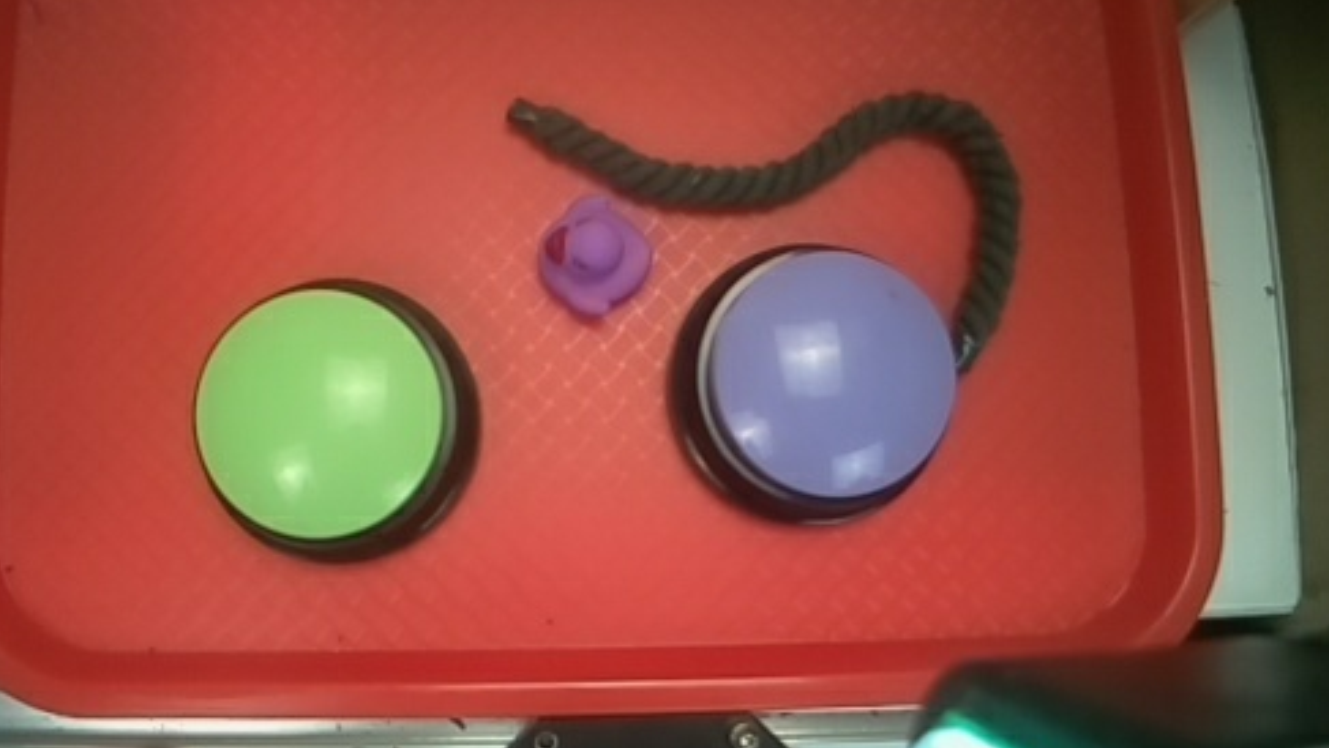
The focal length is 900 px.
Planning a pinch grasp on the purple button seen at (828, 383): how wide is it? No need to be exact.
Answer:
To fit around the purple button seen at (828, 383), the fingers should spread 7 cm.
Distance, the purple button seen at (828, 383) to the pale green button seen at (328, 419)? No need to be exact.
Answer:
Going straight from the purple button seen at (828, 383) to the pale green button seen at (328, 419) covers 14 cm.
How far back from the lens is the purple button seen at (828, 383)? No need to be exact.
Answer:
The z-distance from the camera to the purple button seen at (828, 383) is 25 cm.
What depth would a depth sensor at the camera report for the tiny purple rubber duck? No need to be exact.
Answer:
The distance between the lens and the tiny purple rubber duck is 26 cm.
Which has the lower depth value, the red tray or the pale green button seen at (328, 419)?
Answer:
Measured from the camera, the closer of the red tray and the pale green button seen at (328, 419) is the pale green button.
